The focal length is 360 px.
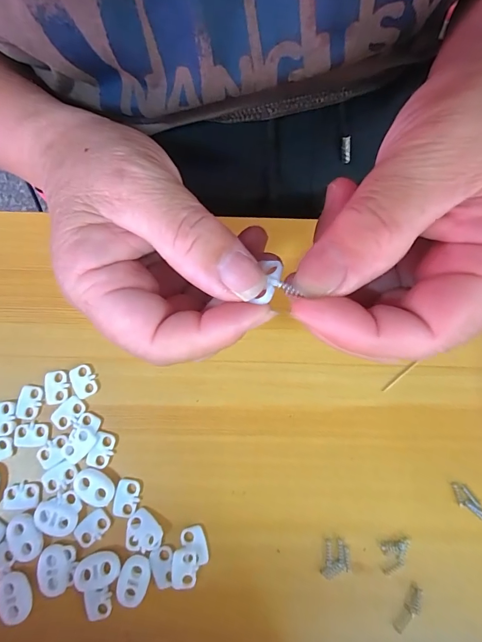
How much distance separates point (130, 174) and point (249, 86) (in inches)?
4.00

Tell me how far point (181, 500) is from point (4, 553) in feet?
0.307

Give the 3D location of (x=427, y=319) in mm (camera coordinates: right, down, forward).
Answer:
(54, -1, 107)

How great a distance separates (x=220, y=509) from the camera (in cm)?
19.8

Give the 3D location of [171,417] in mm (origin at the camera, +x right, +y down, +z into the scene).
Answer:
(-39, 54, 205)

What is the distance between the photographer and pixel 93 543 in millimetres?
189

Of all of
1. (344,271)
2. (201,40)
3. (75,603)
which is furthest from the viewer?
(75,603)

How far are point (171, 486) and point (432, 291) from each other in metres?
0.163

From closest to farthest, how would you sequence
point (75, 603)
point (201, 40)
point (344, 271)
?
point (344, 271), point (201, 40), point (75, 603)

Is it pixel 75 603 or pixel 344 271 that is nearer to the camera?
pixel 344 271

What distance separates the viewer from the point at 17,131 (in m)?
0.156

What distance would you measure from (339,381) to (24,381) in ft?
0.596

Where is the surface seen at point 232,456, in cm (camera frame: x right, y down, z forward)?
(-0.5, 7.5, 20.4)

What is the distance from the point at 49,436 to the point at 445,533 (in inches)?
8.63

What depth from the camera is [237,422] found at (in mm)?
207

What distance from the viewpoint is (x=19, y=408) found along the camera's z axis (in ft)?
0.649

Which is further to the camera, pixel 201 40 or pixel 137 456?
pixel 137 456

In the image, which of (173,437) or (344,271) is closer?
(344,271)

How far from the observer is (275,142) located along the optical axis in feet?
0.711

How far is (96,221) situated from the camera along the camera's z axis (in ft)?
0.405

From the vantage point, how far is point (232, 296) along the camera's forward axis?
0.119 meters

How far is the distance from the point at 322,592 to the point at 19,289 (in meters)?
0.238

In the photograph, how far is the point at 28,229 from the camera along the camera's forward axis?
216 millimetres
